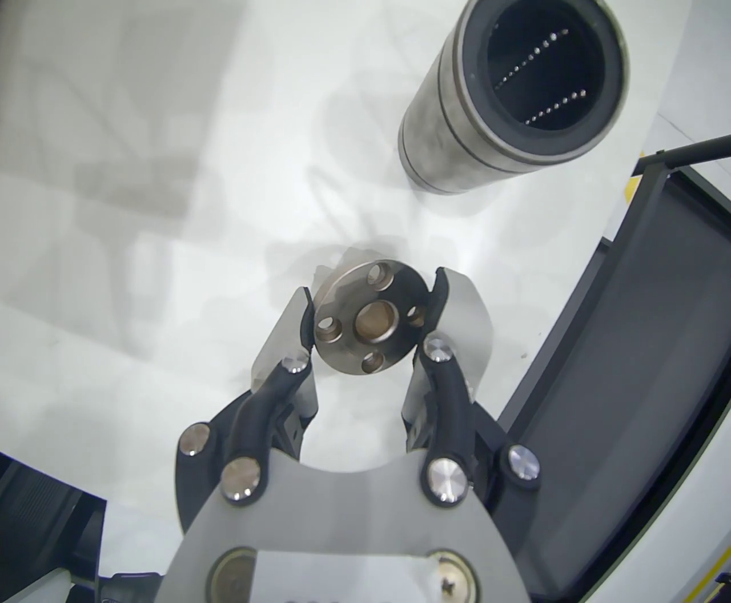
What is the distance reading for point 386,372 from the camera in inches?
6.14

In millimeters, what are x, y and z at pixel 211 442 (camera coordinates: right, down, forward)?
(-40, 42, 72)

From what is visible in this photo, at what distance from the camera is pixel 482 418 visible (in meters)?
0.082

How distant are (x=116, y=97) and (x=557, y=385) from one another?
54.3 centimetres

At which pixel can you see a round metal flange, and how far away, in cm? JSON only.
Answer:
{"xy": [370, 324], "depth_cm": 12.0}

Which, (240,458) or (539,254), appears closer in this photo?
(240,458)

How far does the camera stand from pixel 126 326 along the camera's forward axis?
0.145 m

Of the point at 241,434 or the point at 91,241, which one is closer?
the point at 241,434

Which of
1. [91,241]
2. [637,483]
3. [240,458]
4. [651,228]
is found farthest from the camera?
[637,483]

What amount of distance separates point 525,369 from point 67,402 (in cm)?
28.2

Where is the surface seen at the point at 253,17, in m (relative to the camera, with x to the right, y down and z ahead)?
(-0.049, -0.125, 0.115)

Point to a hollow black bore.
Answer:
(508, 97)

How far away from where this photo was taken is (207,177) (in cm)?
13.0

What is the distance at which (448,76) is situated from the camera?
68 millimetres

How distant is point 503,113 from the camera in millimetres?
66

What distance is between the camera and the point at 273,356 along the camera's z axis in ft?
0.308

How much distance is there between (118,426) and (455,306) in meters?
0.210

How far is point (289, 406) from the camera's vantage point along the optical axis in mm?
85

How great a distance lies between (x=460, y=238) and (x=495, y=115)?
0.079 meters
